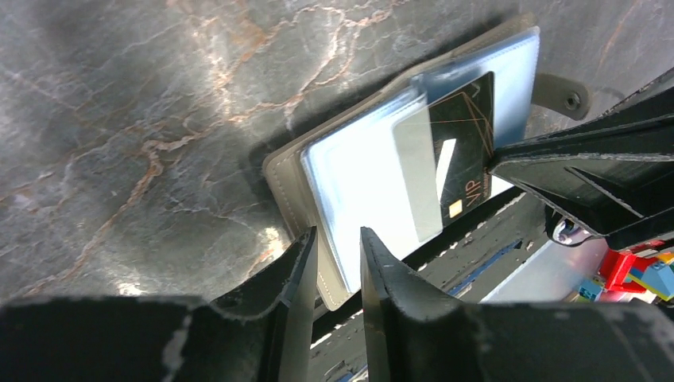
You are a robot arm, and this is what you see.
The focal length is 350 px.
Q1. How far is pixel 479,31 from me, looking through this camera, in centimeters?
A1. 17.0 centimeters

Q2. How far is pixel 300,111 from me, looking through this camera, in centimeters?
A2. 13.0 centimeters

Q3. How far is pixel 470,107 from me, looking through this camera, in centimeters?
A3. 16.0 centimeters

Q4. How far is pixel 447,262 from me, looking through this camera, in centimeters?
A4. 26.5 centimeters

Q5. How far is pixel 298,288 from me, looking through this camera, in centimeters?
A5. 8.5 centimeters

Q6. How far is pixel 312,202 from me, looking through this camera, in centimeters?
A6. 14.2 centimeters

